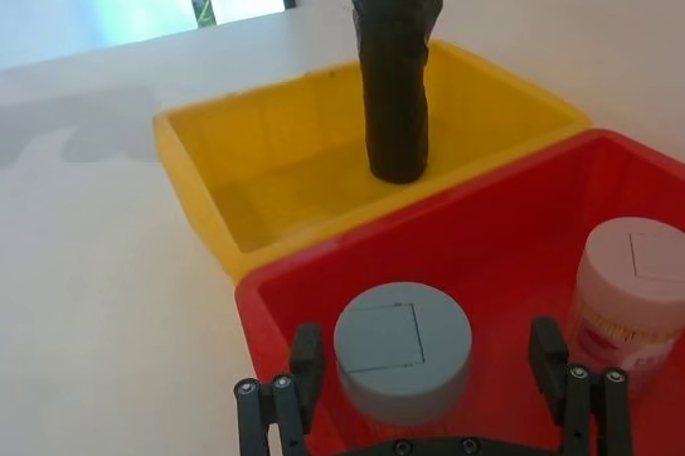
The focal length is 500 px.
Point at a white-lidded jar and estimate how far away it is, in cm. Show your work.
Pixel: (645, 273)
Edges: (579, 273), (684, 326)
Size in the image = sqrt((684 - 579)^2 + (326 - 273)^2) = 118 px
Actual size: about 4.6 cm
Depth = focal length * actual size / size in the image = 500 * 4.6 / 118 = 19.5 cm
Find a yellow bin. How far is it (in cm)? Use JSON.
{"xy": [267, 166], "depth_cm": 39.7}
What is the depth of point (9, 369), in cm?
26.9
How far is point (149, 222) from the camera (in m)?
0.359
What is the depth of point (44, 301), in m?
0.305
